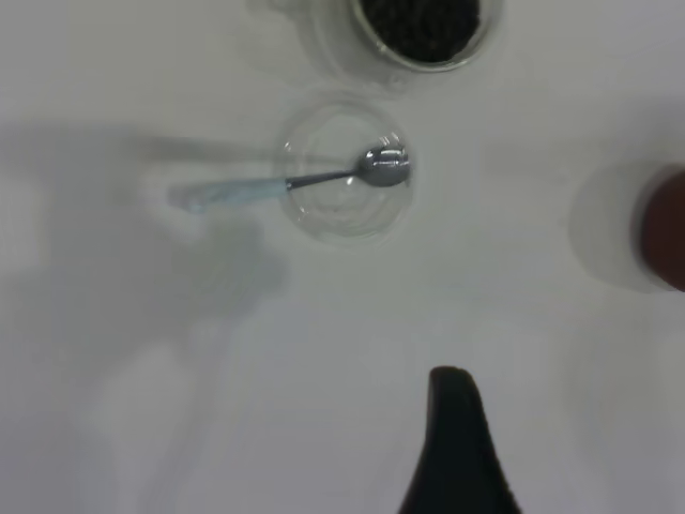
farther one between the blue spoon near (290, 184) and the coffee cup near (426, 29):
the blue spoon
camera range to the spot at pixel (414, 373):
17.2 inches
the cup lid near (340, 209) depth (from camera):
16.2 inches
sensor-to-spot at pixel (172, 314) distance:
15.2 inches
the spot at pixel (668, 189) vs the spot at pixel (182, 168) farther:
the spot at pixel (668, 189)
